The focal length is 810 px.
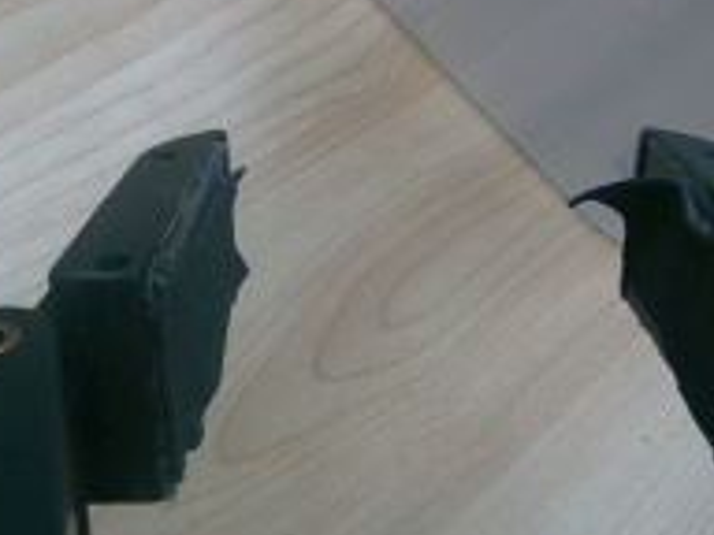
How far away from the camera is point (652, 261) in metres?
0.107

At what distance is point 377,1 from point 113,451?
0.624ft

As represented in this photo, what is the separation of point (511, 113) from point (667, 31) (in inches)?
2.40

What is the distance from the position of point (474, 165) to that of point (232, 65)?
0.243ft

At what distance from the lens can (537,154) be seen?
226 millimetres

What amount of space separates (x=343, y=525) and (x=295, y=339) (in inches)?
1.75

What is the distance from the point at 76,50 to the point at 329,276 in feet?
0.308

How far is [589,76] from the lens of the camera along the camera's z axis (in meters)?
0.195

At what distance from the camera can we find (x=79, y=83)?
0.215m

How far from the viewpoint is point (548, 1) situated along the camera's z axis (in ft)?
0.619

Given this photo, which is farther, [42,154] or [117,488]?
[42,154]

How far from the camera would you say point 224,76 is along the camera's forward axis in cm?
22.3

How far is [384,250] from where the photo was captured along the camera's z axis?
0.699 feet

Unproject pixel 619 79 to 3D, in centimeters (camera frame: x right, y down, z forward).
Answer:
(6.3, -4.5, 18.8)

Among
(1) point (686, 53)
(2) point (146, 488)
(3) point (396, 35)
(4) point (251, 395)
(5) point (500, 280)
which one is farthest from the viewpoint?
(3) point (396, 35)

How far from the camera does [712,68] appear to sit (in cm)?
16.6

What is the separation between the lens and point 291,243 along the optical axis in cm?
20.9

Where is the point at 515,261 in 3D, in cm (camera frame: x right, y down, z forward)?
(4.3, -0.2, 21.9)

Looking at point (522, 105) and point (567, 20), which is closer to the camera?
point (567, 20)

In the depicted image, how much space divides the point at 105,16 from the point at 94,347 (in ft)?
0.558

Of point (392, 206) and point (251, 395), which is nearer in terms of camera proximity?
point (251, 395)

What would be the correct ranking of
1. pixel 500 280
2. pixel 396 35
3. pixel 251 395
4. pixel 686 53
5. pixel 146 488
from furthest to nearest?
pixel 396 35
pixel 500 280
pixel 251 395
pixel 686 53
pixel 146 488

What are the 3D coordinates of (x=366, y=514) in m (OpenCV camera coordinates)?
(0.002, 0.056, 0.189)
